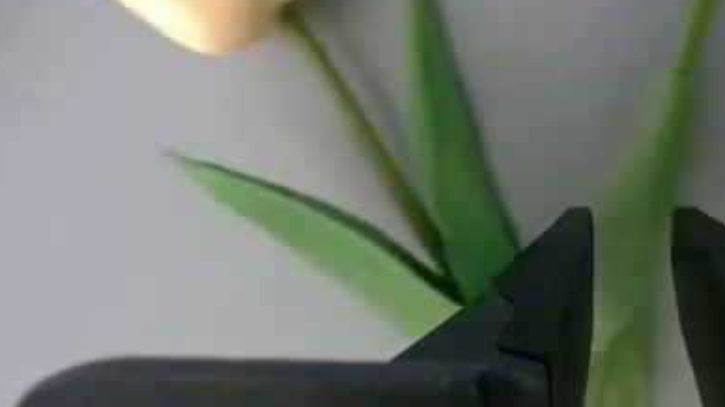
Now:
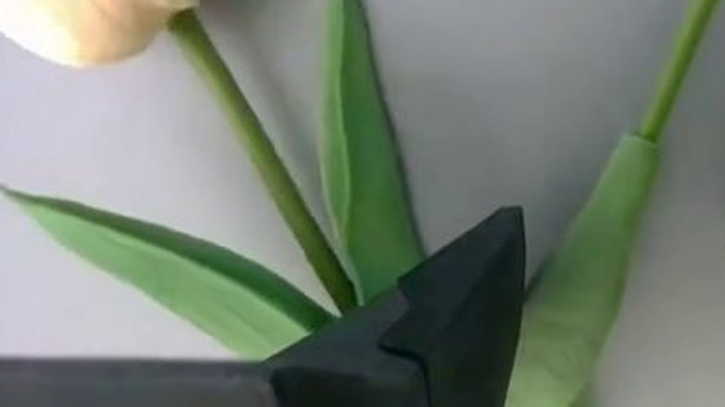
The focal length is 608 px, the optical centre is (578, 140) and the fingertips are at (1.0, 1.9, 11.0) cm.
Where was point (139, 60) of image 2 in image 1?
[256, 47]
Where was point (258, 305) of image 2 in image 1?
[368, 248]
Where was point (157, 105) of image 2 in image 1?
[272, 88]
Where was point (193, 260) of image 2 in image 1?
[320, 212]
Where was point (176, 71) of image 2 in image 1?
[285, 58]
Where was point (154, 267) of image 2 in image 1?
[289, 219]
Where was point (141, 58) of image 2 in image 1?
[257, 45]
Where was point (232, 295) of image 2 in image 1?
[349, 241]
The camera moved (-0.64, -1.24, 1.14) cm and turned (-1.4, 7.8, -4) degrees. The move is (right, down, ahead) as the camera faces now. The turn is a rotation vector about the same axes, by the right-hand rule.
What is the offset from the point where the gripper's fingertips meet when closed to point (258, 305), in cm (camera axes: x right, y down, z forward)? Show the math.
Same point in image 1: (368, 248)
Lens distortion: small
With the camera's turn undone = (368, 248) rotated by (1.4, -7.8, 4) degrees = (264, 220)
Shift in y = 220 − 305 = -85 px
Pixels from centre = 220 − 140 = 80 px
Depth = (focal length × move down − pixels from centre × move ahead) / shift = (608 × (-1.24) − 80 × 1.14) / (-85) = (-753.92 − 91.2) / (-85) = -845.12 / (-85) = 9.9 cm
Right of the camera = (x − centre x) × depth / focal length = (258 − 578) × 9.9 / 608 = -5.2 cm
Down from the camera = (y − centre y) × depth / focal length = (305 − 140) × 9.9 / 608 = 2.7 cm
From the fingertips = (right, down, depth) − fingertips = (-5.2, 2.7, 9.9) − (1.0, 1.9, 11.0) = (-6.2, 0.8, -1.1) cm
Between the fingers? no
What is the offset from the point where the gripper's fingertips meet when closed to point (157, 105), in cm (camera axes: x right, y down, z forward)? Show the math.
Same point in image 1: (272, 88)
Lens distortion: small
With the camera's turn undone = (272, 88) rotated by (1.4, -7.8, 4) degrees = (164, 42)
Shift in y = 42 − 105 = -63 px
Pixels from centre = 42 − 140 = -98 px
Depth = (focal length × move down − pixels from centre × move ahead) / shift = (608 × (-1.24) − (-98) × 1.14) / (-63) = (-753.92 − (-111.72)) / (-63) = -642.2 / (-63) = 10.2 cm
Right of the camera = (x − centre x) × depth / focal length = (157 − 578) × 10.2 / 608 = -7.1 cm
Down from the camera = (y − centre y) × depth / focal length = (105 − 140) × 10.2 / 608 = -0.6 cm
From the fingertips = (right, down, depth) − fingertips = (-7.1, -0.6, 10.2) − (1.0, 1.9, 11.0) = (-8.1, -2.5, -0.8) cm
Between the fingers? no
